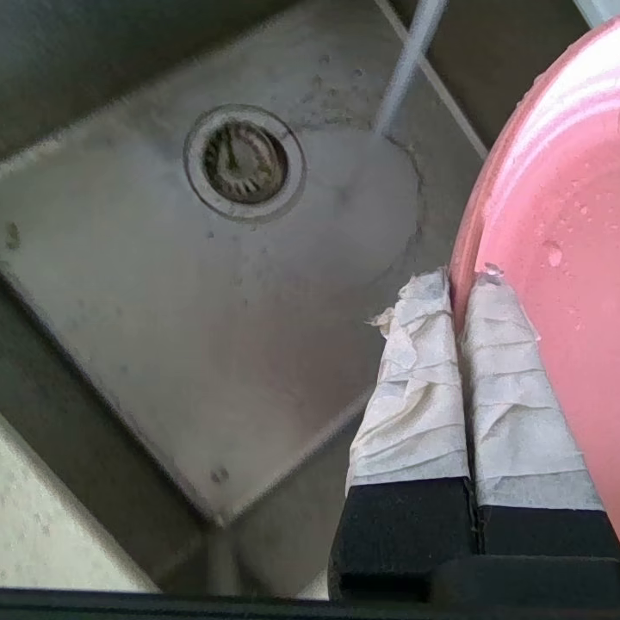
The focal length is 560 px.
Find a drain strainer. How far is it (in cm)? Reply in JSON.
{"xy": [243, 153], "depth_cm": 57.2}
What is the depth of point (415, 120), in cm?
63.3
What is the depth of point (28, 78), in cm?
42.5
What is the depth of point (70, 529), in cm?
29.6
